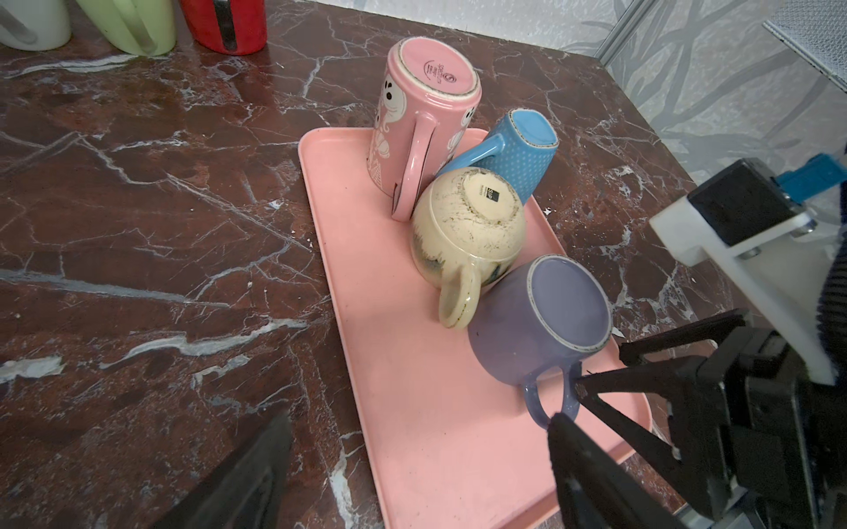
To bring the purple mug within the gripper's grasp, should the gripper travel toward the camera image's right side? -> Yes.
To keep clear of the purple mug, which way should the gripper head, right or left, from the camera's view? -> Left.
